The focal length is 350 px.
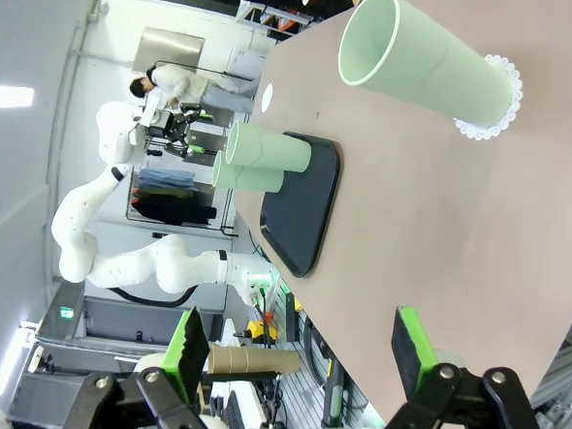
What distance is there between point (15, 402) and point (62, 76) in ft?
12.239

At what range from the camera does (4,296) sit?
106.06 inches

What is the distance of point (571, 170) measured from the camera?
22.1cm

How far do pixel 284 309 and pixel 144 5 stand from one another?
4.352 metres

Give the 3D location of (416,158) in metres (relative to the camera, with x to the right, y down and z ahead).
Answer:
(0.162, -0.071, 0.414)

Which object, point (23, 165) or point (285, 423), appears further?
point (23, 165)

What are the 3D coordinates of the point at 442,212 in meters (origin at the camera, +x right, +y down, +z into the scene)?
(0.173, -0.003, 0.363)

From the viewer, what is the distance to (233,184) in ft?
2.592

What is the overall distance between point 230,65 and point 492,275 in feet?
14.473

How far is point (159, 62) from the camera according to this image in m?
3.908

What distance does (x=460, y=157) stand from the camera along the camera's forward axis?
1.138 ft

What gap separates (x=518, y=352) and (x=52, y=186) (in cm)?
474.8

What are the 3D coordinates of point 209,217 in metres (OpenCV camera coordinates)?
(-1.007, 0.037, 4.579)

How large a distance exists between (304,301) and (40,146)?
12.958 ft

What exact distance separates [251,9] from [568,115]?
3508mm

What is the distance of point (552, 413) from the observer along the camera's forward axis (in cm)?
67.1

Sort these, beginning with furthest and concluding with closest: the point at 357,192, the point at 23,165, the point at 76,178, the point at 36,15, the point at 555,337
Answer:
the point at 76,178 > the point at 23,165 > the point at 36,15 > the point at 357,192 > the point at 555,337

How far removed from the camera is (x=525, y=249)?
25.7 centimetres

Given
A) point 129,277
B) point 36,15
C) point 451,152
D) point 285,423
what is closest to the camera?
point 451,152

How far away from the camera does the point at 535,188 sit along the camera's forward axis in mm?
255

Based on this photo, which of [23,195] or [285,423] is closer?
[285,423]

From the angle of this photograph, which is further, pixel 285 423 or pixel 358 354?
pixel 285 423

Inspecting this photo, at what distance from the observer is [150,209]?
169.97 inches
